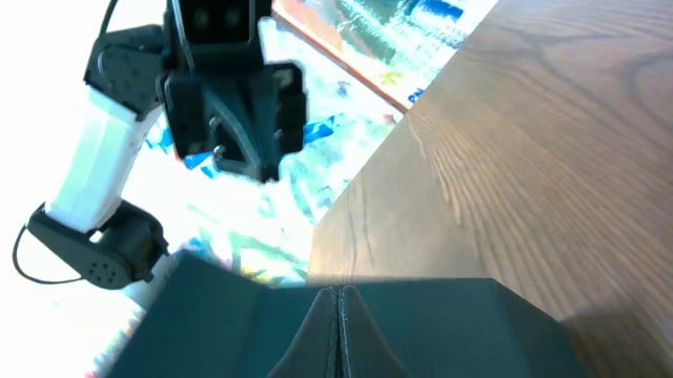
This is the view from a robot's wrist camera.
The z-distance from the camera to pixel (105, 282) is 41.0 cm.
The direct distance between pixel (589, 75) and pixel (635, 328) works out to 30.0 cm.
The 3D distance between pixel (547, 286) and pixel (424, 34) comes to 93.7 cm.
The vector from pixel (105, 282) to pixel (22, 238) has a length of 10.9 cm.
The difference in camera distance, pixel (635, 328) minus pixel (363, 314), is 15.8 cm.
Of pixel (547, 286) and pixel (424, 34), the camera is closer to pixel (547, 286).
